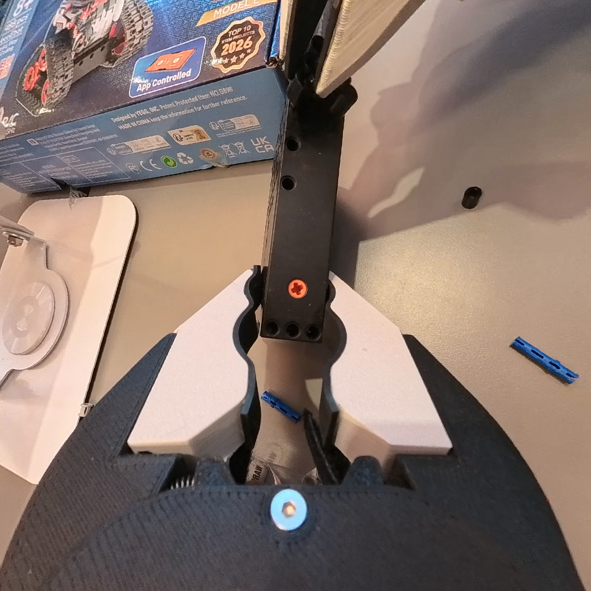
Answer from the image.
What distance separates the grey table located at (471, 297) from the blue toy box located at (130, 70)? (Unit: millimeters) Answer in JSON. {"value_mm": 234}
distance camera point (36, 153)
(Unit: millimeters) Answer in JSON. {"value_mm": 236}
So how far away from us is the blue toy box located at (130, 70) in this picture? (Unit: millimeters) Answer in JSON. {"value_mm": 183}
how far away is point (328, 42) from point (20, 400)
(Unit: millimeters) Answer in JSON. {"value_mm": 312}
Which one is farther, camera-wise: the long black block located at (301, 221) or point (480, 206)? Answer in JSON. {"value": "point (480, 206)"}
depth of point (20, 400)
(Unit: millimeters) Answer in JSON. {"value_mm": 229}
From the camera, how far is the orange cross pin located at (297, 289)? (Unit: millimeters) Answer in JSON. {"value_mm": 114}
